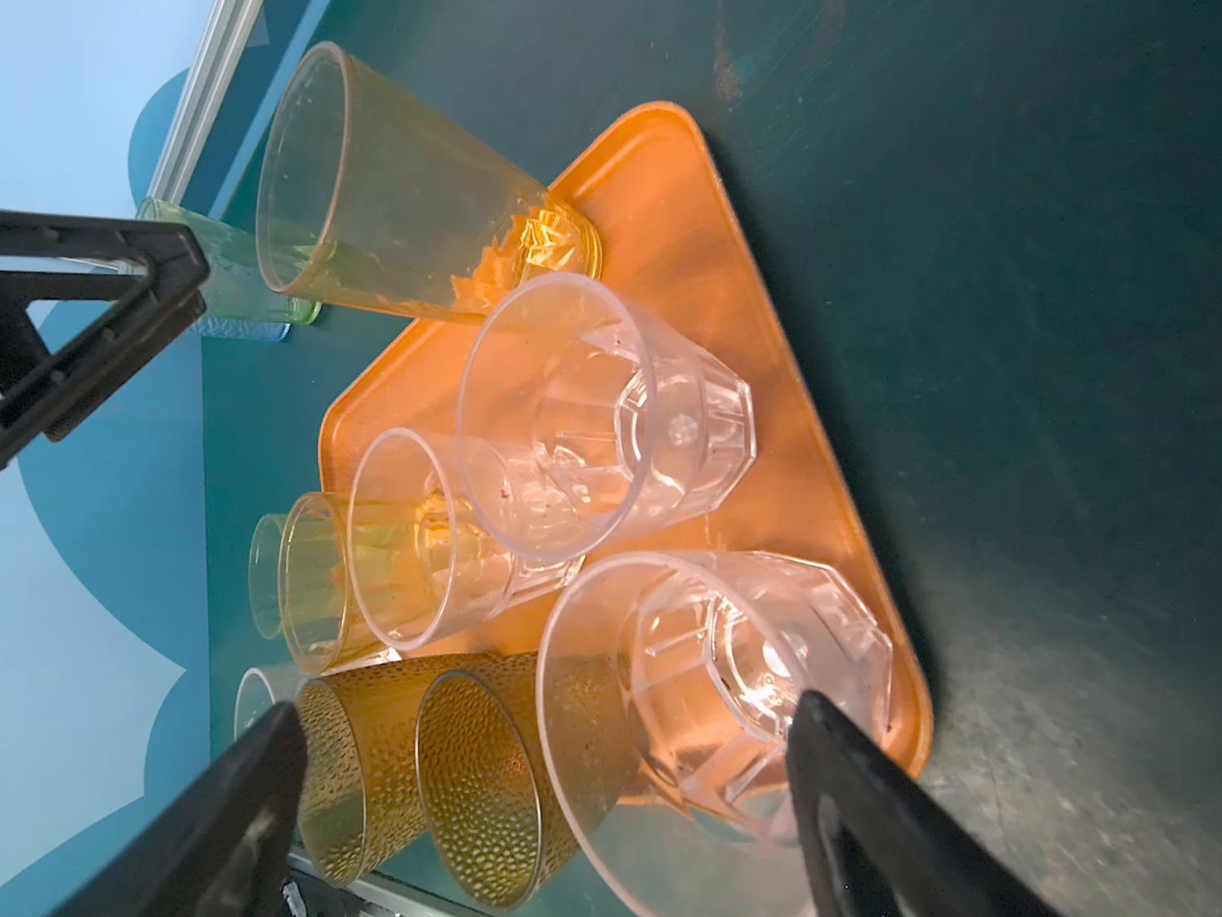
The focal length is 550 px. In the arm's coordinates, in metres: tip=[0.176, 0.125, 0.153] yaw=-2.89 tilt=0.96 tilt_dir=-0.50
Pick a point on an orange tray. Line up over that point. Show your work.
Orange tray: at (645, 185)
Going straight down, the gripper lands at: (824, 600)
Gap right in the picture ≈ -0.066 m
Gap up in the picture ≈ 0.170 m
Picture right, in the arm's axes = (cos(yaw), sin(yaw)) = (cos(-2.89), sin(-2.89)) = (-0.969, -0.249)
Picture up, in the arm's axes = (-sin(yaw), cos(yaw)) = (0.249, -0.969)
Move = gap right * picture right + gap up * picture up = -0.066 * (-0.969, -0.249) + 0.170 * (0.249, -0.969) = (0.106, -0.148) m
Target = tip + move = (0.176, 0.125) + (0.106, -0.148) = (0.282, -0.023) m
Distance to move = sqrt(0.106^2 + (-0.148)^2) = 0.182 m
Already lined up (within 0.02 m)? 0.182 >= 0.02, so no
